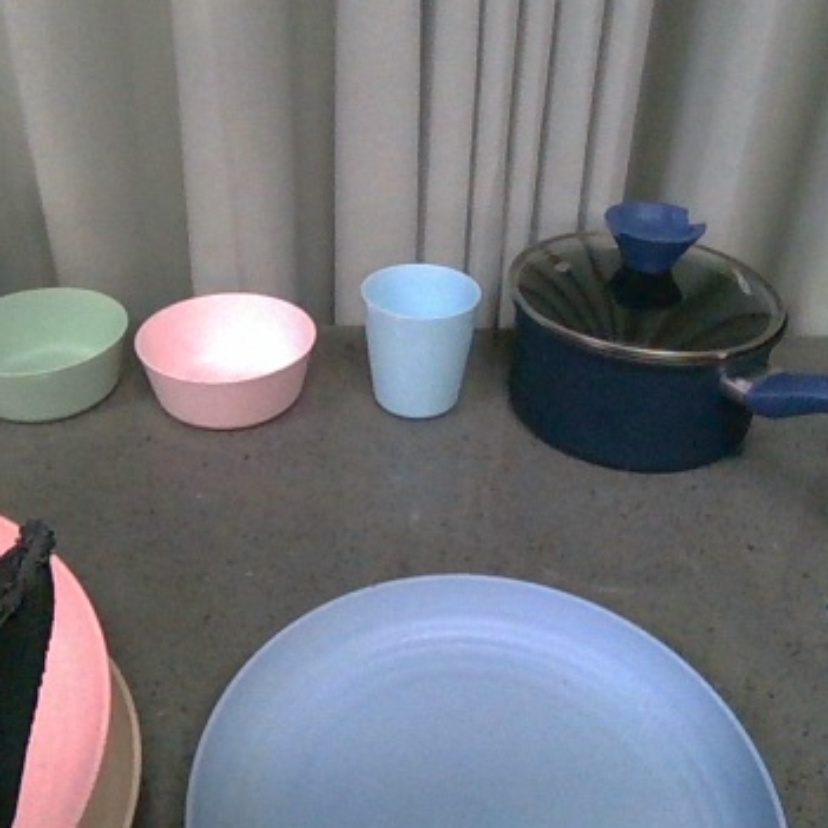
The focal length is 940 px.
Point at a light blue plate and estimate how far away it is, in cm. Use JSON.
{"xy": [444, 741], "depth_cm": 39.6}
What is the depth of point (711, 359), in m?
0.518
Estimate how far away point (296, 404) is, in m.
0.625
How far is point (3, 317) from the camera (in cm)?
66.2
